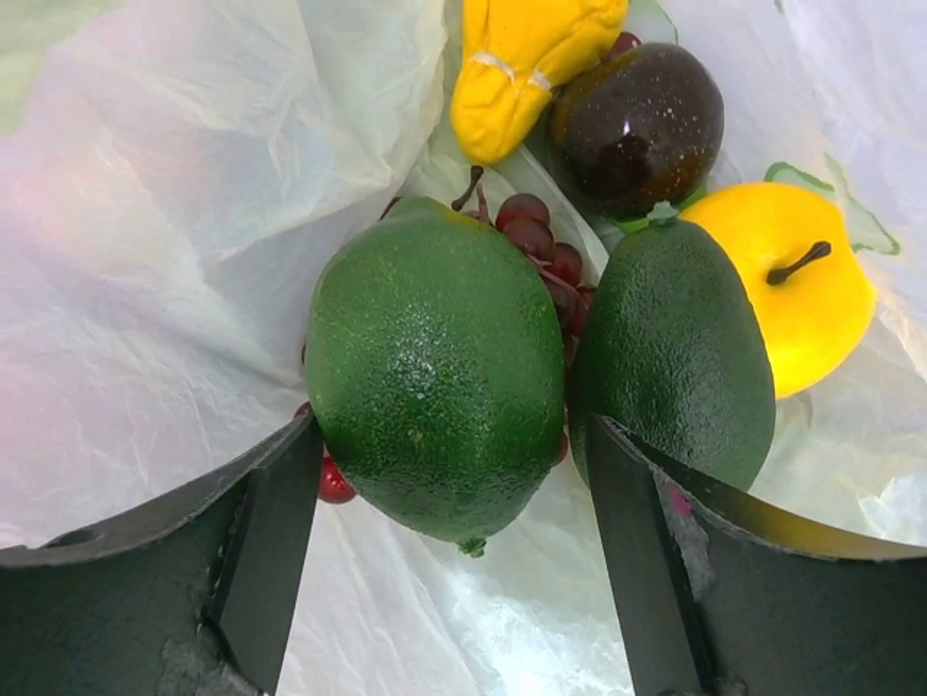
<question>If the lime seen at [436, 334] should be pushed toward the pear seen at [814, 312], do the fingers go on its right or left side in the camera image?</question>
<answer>Left</answer>
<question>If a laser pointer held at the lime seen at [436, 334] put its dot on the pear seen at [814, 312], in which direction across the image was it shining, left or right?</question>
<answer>Right</answer>
